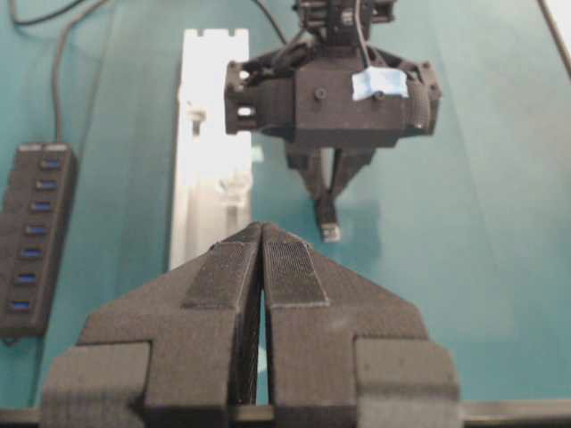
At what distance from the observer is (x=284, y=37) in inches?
22.51

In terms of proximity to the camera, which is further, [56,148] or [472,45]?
[472,45]

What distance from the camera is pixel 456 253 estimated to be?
1.459 ft

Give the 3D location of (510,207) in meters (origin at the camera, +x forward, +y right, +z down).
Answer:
(0.472, 0.197, -0.003)

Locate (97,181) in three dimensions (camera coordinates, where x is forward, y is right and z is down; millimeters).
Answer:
(471, -147, -24)

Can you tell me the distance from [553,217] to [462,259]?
0.311ft

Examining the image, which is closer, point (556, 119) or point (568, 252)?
point (568, 252)

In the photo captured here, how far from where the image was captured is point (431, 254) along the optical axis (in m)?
0.44

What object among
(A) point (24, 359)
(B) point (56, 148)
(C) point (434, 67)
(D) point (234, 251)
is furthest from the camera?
(C) point (434, 67)

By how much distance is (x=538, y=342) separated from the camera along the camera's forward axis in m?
0.41

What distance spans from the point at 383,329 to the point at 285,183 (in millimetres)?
400

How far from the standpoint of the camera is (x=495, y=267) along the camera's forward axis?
0.44 meters

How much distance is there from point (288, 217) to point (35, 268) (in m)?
0.19

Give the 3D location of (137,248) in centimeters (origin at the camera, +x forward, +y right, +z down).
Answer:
(43.6, -10.5, 2.9)

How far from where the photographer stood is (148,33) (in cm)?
57.8

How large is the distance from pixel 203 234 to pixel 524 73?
0.37m

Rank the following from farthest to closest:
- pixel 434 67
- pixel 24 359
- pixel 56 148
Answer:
pixel 434 67, pixel 56 148, pixel 24 359

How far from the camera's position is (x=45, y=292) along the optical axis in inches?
15.83

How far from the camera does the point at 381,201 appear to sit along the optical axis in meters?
0.47

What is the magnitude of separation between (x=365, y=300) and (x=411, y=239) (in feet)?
1.23

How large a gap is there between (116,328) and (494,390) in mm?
364

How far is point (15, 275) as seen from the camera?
404 mm
